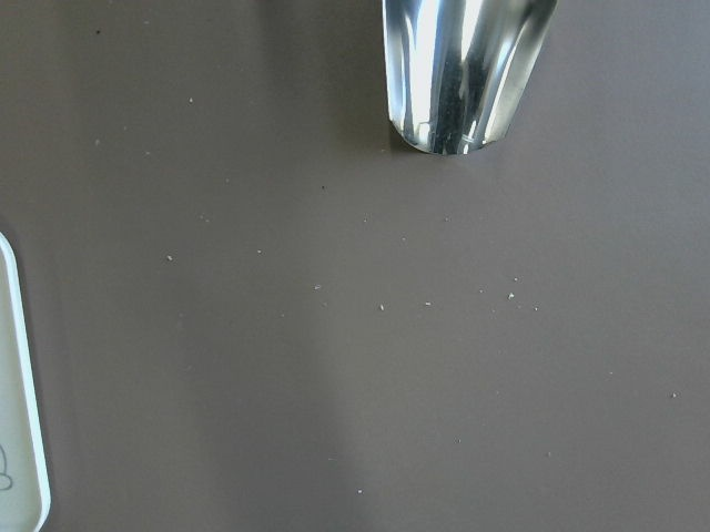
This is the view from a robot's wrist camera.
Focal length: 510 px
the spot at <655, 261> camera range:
32.4 cm
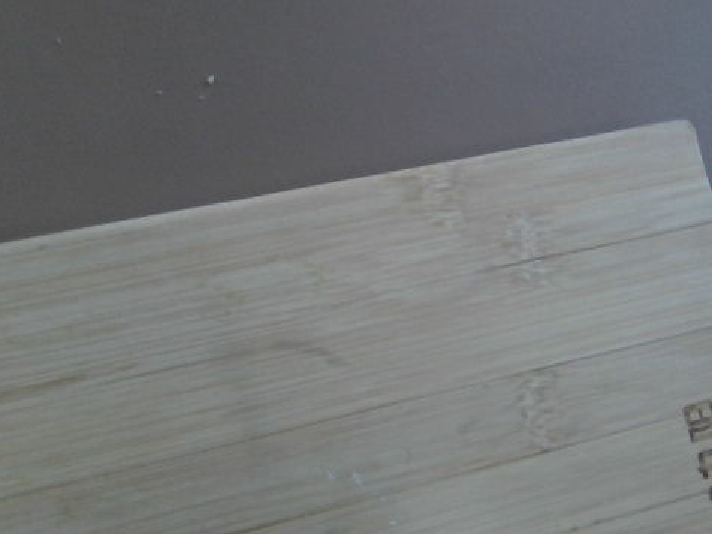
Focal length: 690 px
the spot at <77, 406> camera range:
18.4 cm
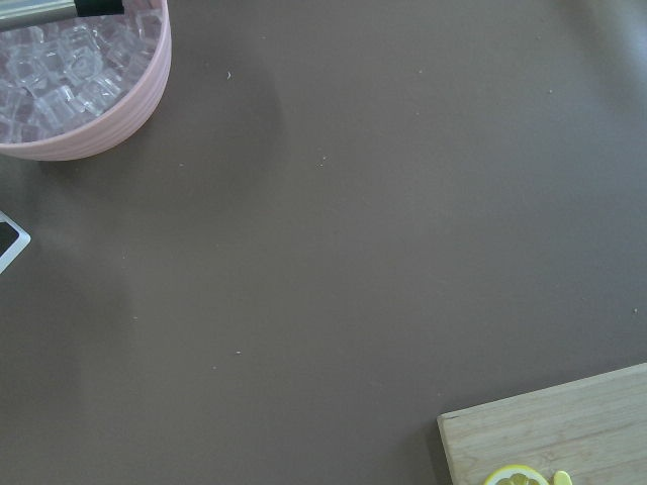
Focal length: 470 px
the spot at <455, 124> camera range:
43.6 cm
